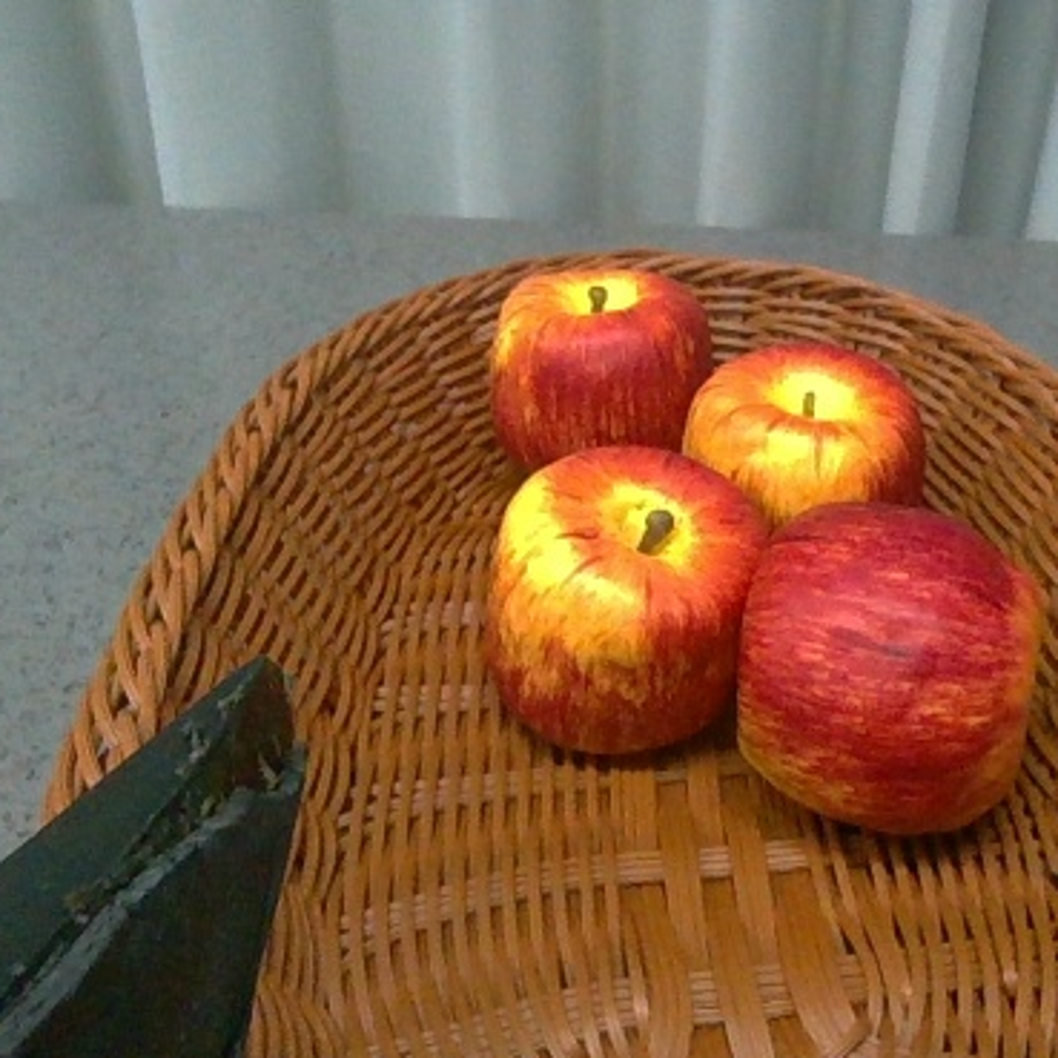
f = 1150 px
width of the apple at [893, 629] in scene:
59mm.
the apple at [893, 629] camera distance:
225mm.
